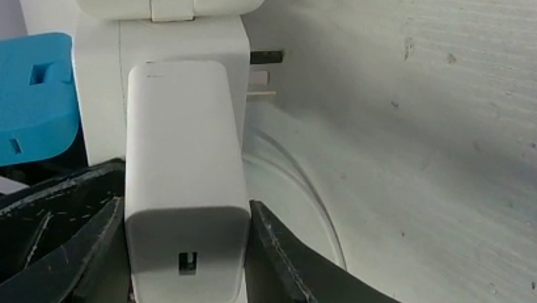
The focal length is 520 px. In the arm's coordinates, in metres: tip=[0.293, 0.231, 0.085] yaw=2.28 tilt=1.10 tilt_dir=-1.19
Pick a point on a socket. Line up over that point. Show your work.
Socket: pixel (159, 42)
Spot straight below the gripper: (384, 141)
Offset right in the image ≈ -0.040 m
Offset up in the image ≈ 0.035 m
Image right, in the arm's axes = (cos(yaw), sin(yaw)) = (cos(2.28), sin(2.28)) = (-0.651, 0.759)
Image up, in the arm's axes = (-sin(yaw), cos(yaw)) = (-0.759, -0.651)
Move = offset right * image right + offset up * image up = -0.040 * (-0.651, 0.759) + 0.035 * (-0.759, -0.651) = (-0.001, -0.053) m
Goal = tip + move = (0.293, 0.231) + (-0.001, -0.053) = (0.292, 0.178) m
Length of the move = sqrt((-0.001)^2 + (-0.053)^2) = 0.053 m
Lined up before moving (within 0.02 m)? 0.053 >= 0.02, so no
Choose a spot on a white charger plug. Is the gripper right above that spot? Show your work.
White charger plug: pixel (184, 181)
Spot straight below the gripper: (384, 141)
Offset right in the image ≈ 0.011 m (as if seen from straight overhead; perspective puts the point's pixel left of the landing spot)
Offset up in the image ≈ 0.020 m (as if seen from straight overhead; perspective puts the point's pixel below the landing spot)
Image right, in the arm's axes = (cos(yaw), sin(yaw)) = (cos(2.28), sin(2.28)) = (-0.651, 0.759)
Image up, in the arm's axes = (-sin(yaw), cos(yaw)) = (-0.759, -0.651)
Move = offset right * image right + offset up * image up = 0.011 * (-0.651, 0.759) + 0.020 * (-0.759, -0.651) = (-0.022, -0.005) m
Goal = tip + move = (0.293, 0.231) + (-0.022, -0.005) = (0.271, 0.226) m
Length of the move = sqrt((-0.022)^2 + (-0.005)^2) = 0.023 m
Lined up (within 0.02 m)? 0.023 >= 0.02, so no
